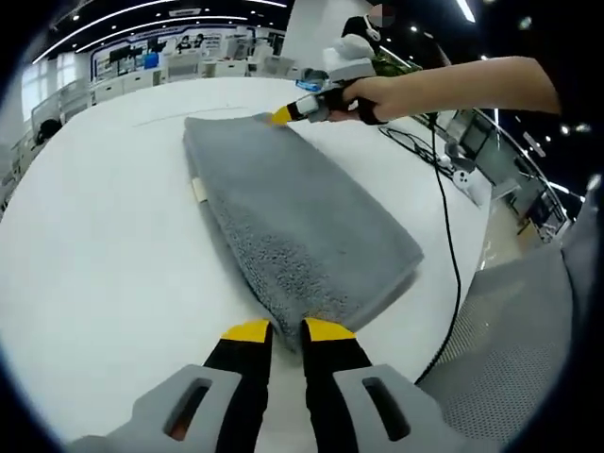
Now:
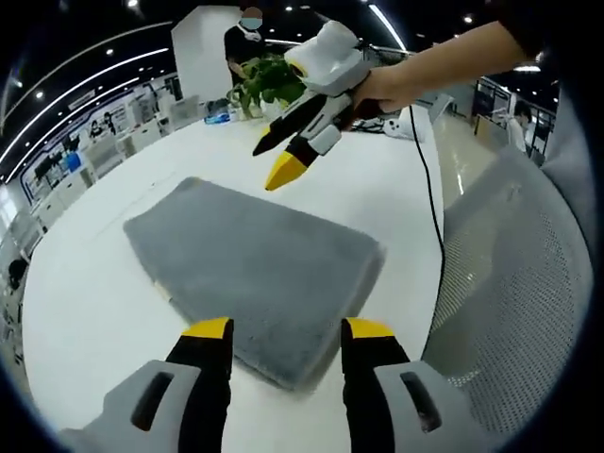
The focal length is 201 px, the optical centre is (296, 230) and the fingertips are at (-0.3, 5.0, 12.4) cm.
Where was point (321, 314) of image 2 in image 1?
[357, 290]
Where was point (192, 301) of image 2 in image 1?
[230, 210]
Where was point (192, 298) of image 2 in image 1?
[231, 208]
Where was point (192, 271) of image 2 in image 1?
[239, 187]
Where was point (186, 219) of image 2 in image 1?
[252, 143]
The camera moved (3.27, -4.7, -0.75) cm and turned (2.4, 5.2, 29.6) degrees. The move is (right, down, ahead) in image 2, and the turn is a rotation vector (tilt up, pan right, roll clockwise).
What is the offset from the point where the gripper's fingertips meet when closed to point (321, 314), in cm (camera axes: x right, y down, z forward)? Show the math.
Match in image 1: (357, 290)
Lens distortion: too large to triangulate
Estimated depth ≈ 17.2 cm
Right of the camera ≈ 2.3 cm
Down from the camera ≈ 7.7 cm
From the fingertips = (right, down, depth) - fingertips = (2.3, 7.7, 17.2) - (-0.3, 5.0, 12.4) = (2.6, 2.7, 4.8) cm
Between the fingers? no
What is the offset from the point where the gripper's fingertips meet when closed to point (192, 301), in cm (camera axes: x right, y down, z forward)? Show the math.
Match in image 1: (230, 210)
Lens distortion: too large to triangulate
Estimated depth ≈ 18.7 cm
Right of the camera ≈ -11.2 cm
Down from the camera ≈ 7.8 cm
From the fingertips = (right, down, depth) - fingertips = (-11.2, 7.8, 18.7) - (-0.3, 5.0, 12.4) = (-10.9, 2.8, 6.3) cm
Between the fingers? no
